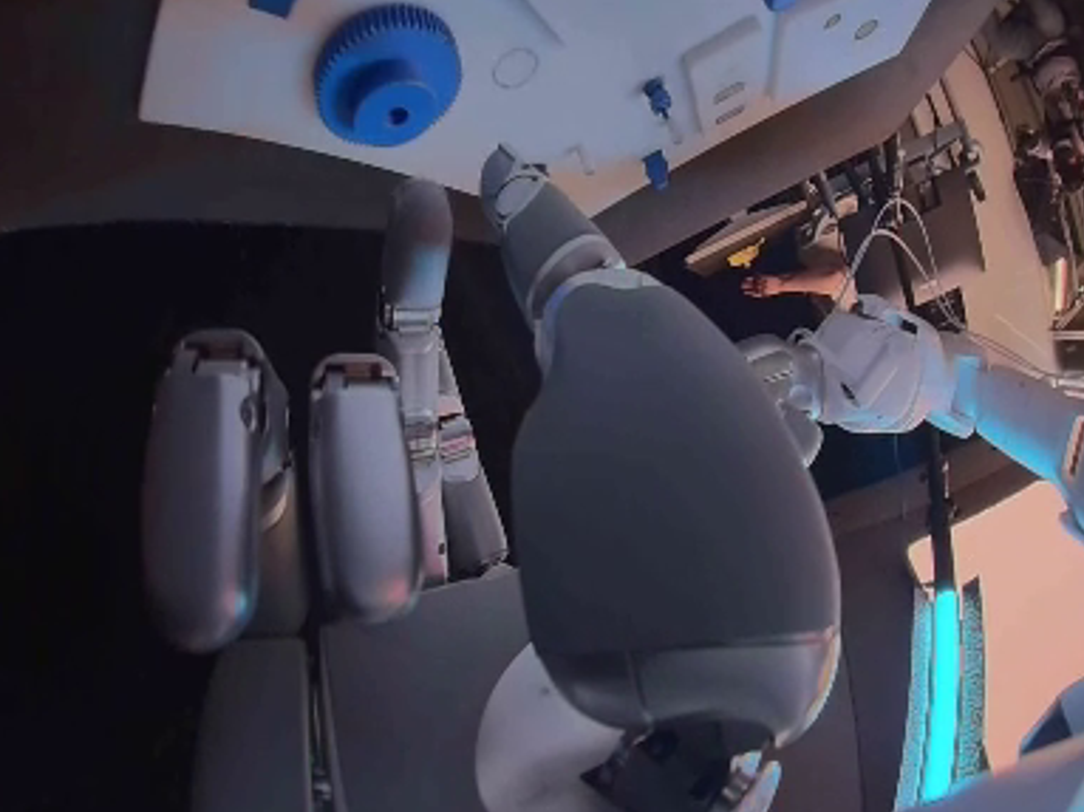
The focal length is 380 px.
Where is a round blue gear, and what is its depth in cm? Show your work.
Location: (389, 72)
Edge pixels: (387, 7), (387, 145)
Size in the image = 145 − 7 = 138 px
Physical size ≈ 4.7 cm
Distance from the camera = focal length × physical size / size in the image = 380 × 4.7 / 138 = 12.9 cm
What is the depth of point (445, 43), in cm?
12.6
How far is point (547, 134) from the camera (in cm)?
22.9
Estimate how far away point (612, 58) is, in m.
0.176
